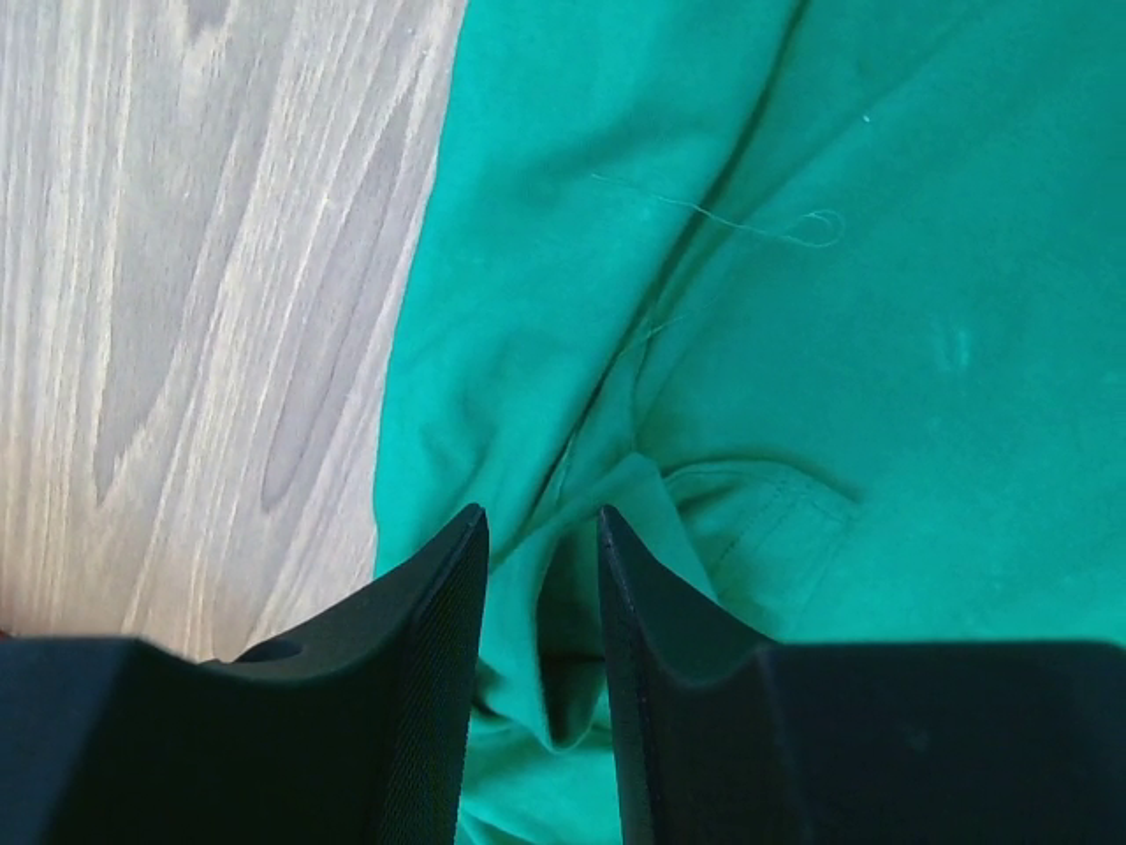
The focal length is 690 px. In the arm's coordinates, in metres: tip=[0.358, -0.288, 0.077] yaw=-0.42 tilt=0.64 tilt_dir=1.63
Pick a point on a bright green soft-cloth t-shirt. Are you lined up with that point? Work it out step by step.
Bright green soft-cloth t-shirt: at (767, 277)
Where the gripper would land if lowered straight down: (596, 452)
Offset right in the picture ≈ 0.041 m
Offset up in the picture ≈ 0.047 m
Picture right, in the arm's axes = (cos(yaw), sin(yaw)) = (cos(-0.42), sin(-0.42)) = (0.913, -0.408)
Picture up, in the arm's axes = (-sin(yaw), cos(yaw)) = (0.408, 0.913)
Move = offset right × picture right + offset up × picture up = 0.041 × (0.913, -0.408) + 0.047 × (0.408, 0.913) = (0.057, 0.026) m
New position = tip + move = (0.358, -0.288) + (0.057, 0.026) = (0.415, -0.262) m
Length of the move = √(0.057² + 0.026²) = 0.063 m
Lined up (within 0.02 m)? 0.063 ≥ 0.02, so no
